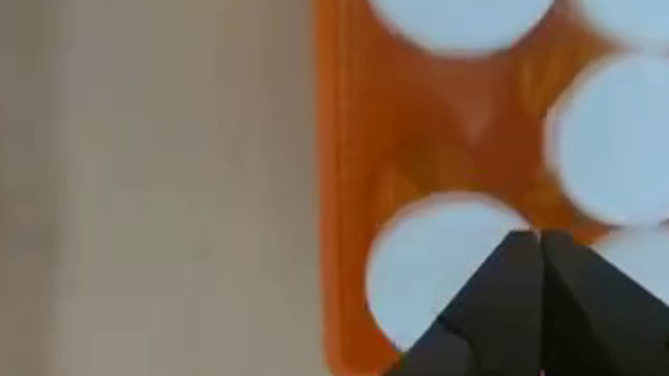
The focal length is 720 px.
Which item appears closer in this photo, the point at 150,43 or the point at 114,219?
the point at 150,43

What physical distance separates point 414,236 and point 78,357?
0.478 feet

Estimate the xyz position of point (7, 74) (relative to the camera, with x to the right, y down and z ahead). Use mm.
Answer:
(-92, -33, 225)

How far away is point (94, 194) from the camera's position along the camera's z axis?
0.783 ft

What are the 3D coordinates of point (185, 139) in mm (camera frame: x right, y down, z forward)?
(-44, -15, 231)

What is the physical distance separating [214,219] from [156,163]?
0.025 meters

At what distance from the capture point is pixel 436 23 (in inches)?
5.76

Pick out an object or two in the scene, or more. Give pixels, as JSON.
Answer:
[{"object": "orange basket", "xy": [547, 63]}]

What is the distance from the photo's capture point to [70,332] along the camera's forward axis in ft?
0.843

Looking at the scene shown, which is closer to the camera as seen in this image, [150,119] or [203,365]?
[150,119]

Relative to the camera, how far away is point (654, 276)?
6.63 inches

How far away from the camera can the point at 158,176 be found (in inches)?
9.29

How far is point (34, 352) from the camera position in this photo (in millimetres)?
260

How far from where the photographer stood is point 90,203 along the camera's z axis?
24.0cm

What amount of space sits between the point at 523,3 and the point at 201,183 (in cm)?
12.8

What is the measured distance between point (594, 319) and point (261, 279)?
0.184 meters

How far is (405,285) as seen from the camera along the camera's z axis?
0.552 ft

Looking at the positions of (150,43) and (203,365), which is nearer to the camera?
(150,43)
